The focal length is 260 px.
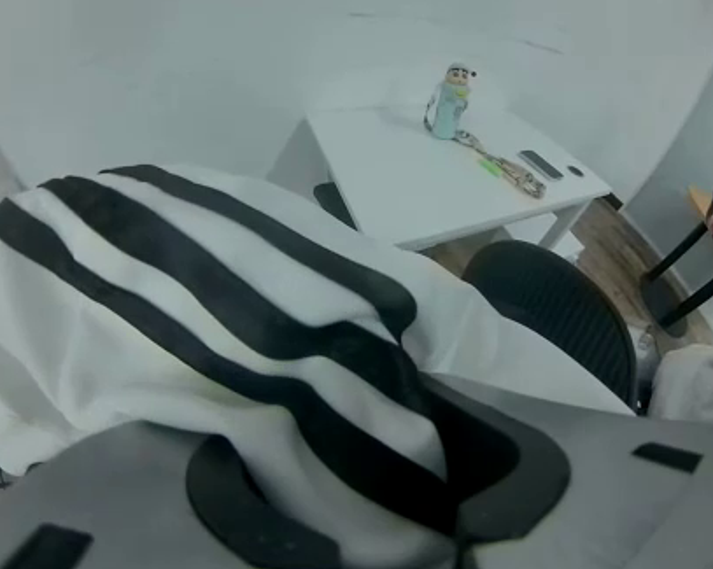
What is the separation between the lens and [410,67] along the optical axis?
69.2 cm

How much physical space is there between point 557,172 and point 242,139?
1.02 metres

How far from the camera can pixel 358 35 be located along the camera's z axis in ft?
1.89

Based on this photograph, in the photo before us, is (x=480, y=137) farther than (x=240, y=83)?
Yes

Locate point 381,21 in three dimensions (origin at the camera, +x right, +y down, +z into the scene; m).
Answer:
(0.061, -0.768, 0.552)

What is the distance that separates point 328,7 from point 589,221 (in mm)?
2225

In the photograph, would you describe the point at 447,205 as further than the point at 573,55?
No

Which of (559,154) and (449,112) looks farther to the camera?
(559,154)

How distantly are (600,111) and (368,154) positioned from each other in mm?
1703

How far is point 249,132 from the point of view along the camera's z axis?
73.3cm

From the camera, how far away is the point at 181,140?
67.3 cm

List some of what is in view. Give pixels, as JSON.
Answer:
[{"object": "striped garment", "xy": [202, 314]}]

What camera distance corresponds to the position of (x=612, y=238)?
5.000ft

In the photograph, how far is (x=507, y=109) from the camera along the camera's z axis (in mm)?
912

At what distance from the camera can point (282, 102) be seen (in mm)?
688

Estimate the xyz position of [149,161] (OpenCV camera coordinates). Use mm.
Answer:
(-680, -375, 684)

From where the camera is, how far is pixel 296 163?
2.891 feet

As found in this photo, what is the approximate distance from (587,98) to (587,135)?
346 mm
